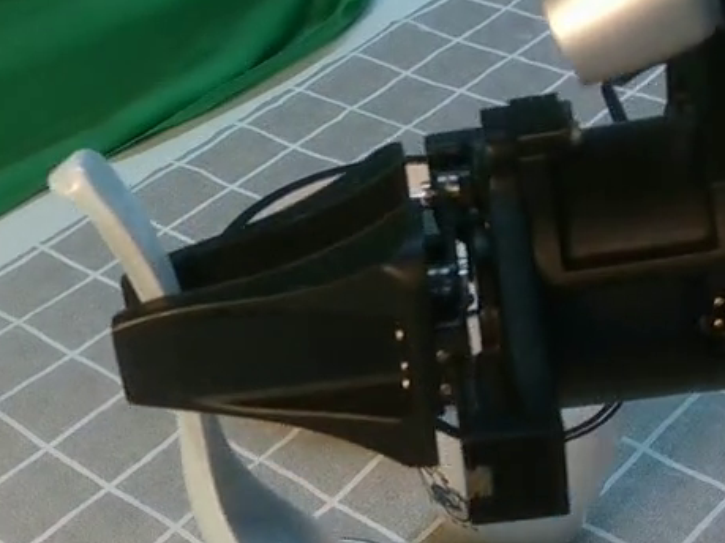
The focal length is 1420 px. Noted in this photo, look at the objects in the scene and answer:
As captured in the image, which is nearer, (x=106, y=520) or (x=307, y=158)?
(x=106, y=520)

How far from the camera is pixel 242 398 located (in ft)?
1.031

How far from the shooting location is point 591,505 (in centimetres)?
50.6

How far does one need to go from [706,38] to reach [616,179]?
4.6 centimetres

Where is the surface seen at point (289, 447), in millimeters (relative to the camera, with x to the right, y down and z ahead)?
(-29, 71, 574)

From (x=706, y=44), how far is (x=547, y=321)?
0.066 meters

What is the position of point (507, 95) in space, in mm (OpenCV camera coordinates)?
(80, -96, 803)

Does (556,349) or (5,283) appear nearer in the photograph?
(556,349)

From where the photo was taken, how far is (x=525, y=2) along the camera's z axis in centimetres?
89.6

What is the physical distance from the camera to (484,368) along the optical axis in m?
0.290

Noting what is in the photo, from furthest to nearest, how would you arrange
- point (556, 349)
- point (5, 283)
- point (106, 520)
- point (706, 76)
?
point (5, 283) → point (106, 520) → point (556, 349) → point (706, 76)

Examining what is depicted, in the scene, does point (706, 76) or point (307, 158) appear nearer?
point (706, 76)

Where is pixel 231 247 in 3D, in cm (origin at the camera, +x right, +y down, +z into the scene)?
(-3.0, -0.6, 32.7)

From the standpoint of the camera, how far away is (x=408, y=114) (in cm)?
79.4

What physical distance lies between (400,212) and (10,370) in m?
0.362

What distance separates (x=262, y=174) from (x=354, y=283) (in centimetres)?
45.9

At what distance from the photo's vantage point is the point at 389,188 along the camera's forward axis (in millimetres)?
321

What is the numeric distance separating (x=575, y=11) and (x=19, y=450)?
0.399 m

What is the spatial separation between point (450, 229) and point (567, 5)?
0.067 m

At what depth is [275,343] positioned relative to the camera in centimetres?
30.7

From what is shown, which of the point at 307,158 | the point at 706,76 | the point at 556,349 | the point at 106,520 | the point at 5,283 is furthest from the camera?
the point at 307,158

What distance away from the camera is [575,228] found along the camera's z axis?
11.54 inches

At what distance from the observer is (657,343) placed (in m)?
0.298
